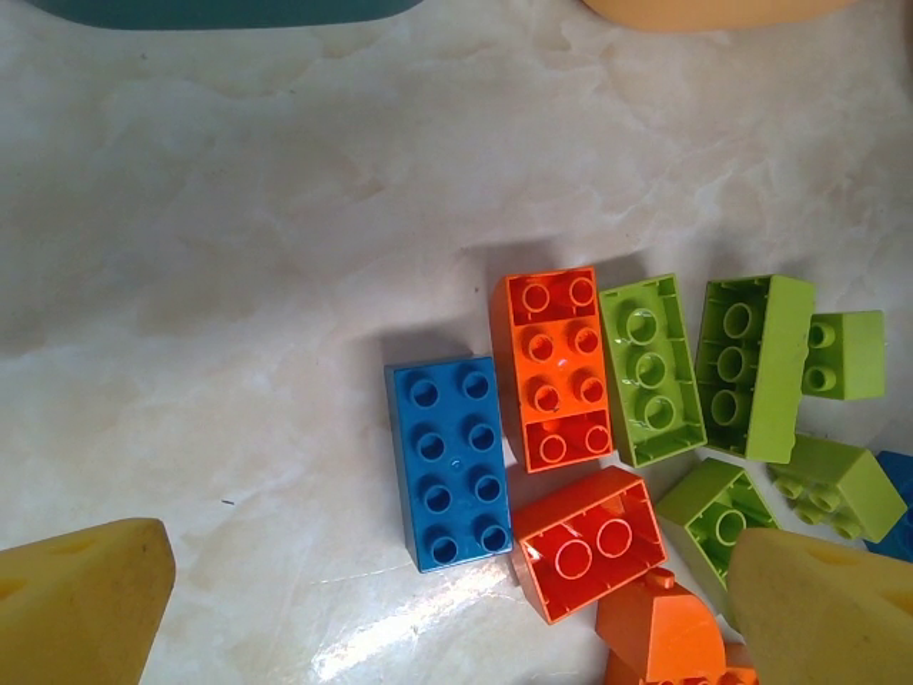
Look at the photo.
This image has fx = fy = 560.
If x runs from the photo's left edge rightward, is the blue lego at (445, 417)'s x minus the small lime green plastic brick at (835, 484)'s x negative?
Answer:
Yes
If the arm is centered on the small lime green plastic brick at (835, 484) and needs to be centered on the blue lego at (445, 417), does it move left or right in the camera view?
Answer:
Left
